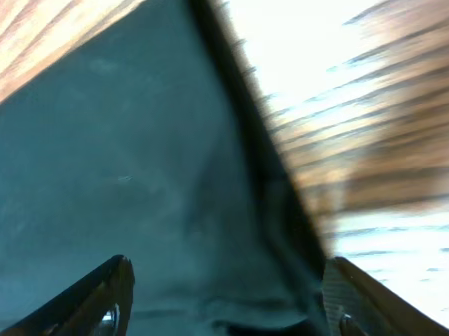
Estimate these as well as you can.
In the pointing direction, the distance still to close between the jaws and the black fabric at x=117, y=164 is 0.051 metres.
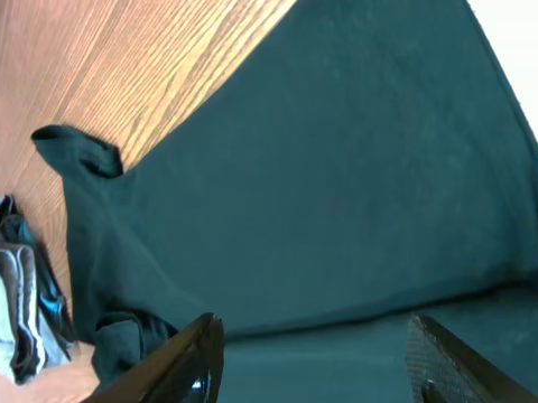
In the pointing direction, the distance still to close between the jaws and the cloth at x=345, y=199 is 0.162 metres.
